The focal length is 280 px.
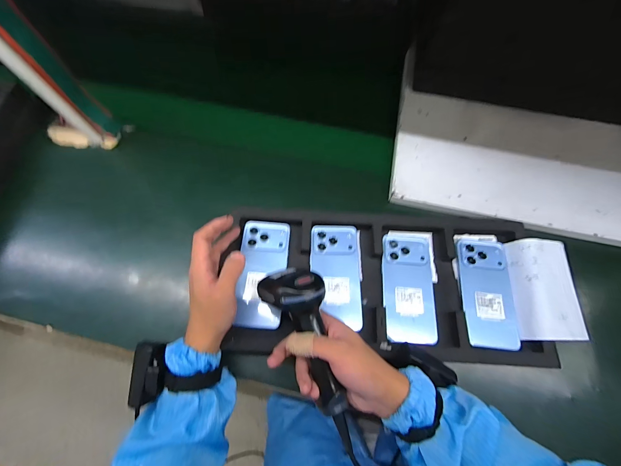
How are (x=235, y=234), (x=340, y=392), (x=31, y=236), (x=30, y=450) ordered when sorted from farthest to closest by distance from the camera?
(x=30, y=450), (x=31, y=236), (x=235, y=234), (x=340, y=392)

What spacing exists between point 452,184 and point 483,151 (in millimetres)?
91

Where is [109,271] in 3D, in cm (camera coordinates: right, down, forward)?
(-31.8, 6.0, 43.9)

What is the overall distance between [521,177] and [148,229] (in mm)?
649

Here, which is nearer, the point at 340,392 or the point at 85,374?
the point at 340,392

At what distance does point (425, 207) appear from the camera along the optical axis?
1.564ft

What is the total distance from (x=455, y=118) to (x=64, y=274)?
73.0 cm

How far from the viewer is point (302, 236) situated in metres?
0.440

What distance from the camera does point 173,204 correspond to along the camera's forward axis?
18.96 inches

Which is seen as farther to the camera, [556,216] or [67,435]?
[67,435]

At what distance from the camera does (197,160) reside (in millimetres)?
515

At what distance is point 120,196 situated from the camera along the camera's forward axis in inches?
19.03

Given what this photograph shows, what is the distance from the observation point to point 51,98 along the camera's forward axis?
43.3 cm

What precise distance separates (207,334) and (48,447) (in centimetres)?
114.1

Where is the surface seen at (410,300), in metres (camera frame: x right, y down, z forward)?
(0.149, 0.100, 0.413)

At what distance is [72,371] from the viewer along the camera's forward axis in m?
1.006

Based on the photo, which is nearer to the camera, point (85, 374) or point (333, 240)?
point (333, 240)

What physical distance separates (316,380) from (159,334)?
0.241m

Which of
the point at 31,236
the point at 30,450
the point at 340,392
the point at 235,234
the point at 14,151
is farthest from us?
the point at 30,450

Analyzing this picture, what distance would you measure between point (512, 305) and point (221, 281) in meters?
0.411

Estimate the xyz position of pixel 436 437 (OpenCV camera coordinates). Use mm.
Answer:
(130, 212, 288)

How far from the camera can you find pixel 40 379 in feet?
3.353

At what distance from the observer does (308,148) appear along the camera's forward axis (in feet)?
1.893
